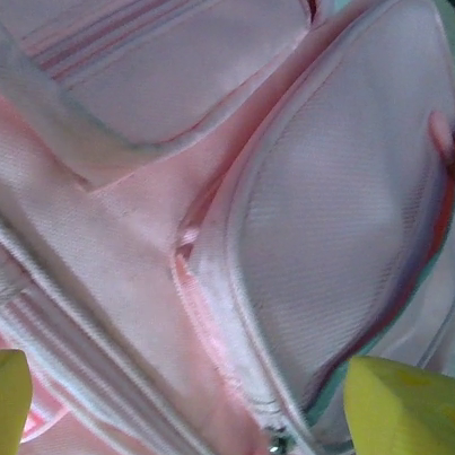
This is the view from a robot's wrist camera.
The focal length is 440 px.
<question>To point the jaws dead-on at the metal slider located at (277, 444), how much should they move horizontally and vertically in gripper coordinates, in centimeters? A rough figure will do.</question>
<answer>3 cm to the right; 6 cm down</answer>
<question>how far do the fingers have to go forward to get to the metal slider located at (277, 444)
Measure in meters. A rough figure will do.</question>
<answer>about 0.03 m</answer>
